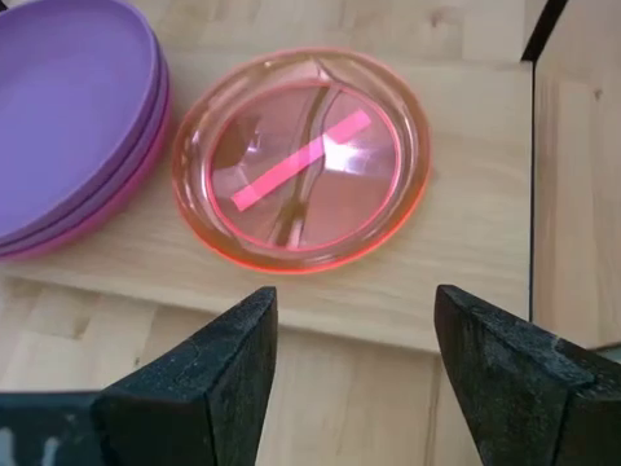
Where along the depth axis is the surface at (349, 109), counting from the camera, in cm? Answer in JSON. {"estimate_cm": 27.2}
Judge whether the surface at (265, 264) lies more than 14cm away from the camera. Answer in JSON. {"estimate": true}
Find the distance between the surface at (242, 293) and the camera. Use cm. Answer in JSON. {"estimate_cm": 23.8}
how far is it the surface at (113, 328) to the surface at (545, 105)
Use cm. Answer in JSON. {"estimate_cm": 35.0}
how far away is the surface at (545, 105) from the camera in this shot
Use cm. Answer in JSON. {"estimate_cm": 30.8}
